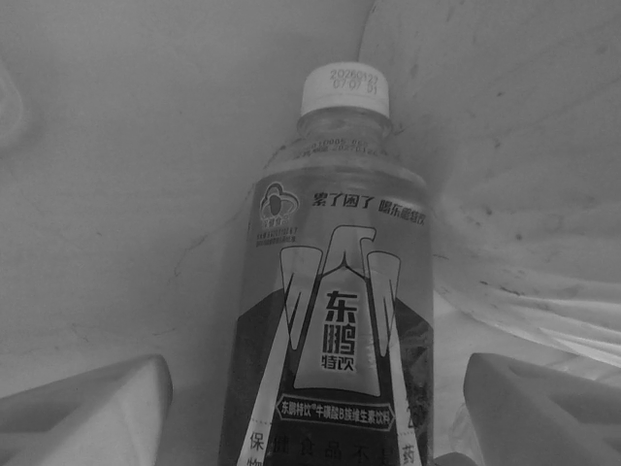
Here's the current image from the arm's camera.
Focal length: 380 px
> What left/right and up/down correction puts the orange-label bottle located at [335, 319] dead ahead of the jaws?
0.00 metres right, 0.01 metres up
